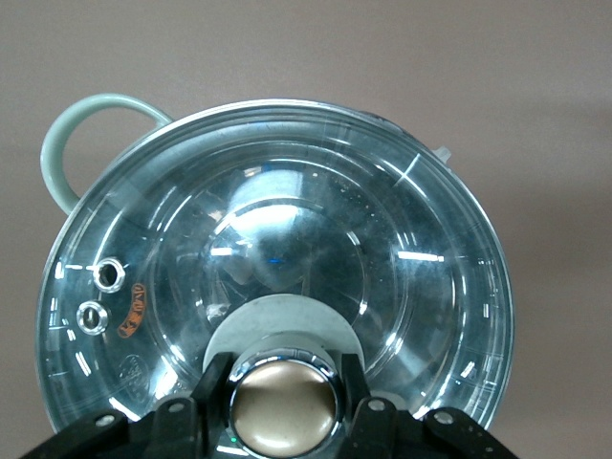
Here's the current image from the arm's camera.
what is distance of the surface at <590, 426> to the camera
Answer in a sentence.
The surface at <590, 426> sits about 379 mm away.
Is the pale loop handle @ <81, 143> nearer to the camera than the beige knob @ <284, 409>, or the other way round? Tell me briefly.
Should be the beige knob.
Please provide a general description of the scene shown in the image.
A round, transparent lid with a metallic gold-coloured knob is viewed from above, resting over a plain brownish surface. A pale green curved handle extends from the upper left, and black gripper fingers appear at the bottom edge on either side of the knob. Bright light reflections are scattered across the glossy lid.
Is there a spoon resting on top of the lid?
No, there is no spoon on the lid.
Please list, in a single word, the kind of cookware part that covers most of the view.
Lid
